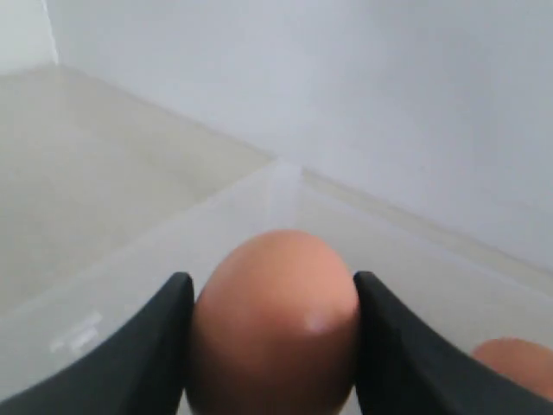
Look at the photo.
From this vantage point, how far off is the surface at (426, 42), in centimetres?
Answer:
32.0 centimetres
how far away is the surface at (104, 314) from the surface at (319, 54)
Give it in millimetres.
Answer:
275 millimetres
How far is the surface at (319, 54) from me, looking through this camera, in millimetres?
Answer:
388 millimetres
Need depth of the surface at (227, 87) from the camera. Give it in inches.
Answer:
19.3 inches
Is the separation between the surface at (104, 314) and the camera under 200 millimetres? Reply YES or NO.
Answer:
NO
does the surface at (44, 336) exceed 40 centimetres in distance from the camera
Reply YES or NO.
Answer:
NO
